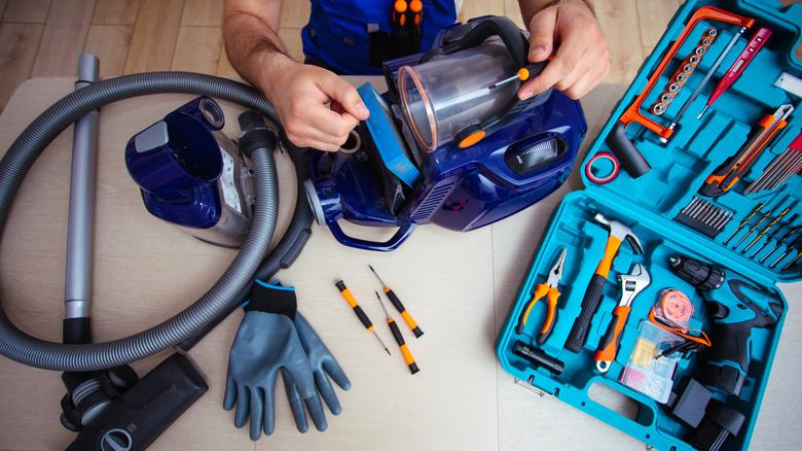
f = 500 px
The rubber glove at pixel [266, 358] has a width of 12.5 cm.
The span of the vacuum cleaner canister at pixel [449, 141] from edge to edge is 24.9 cm.
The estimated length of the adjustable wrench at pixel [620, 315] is 18.1 cm.
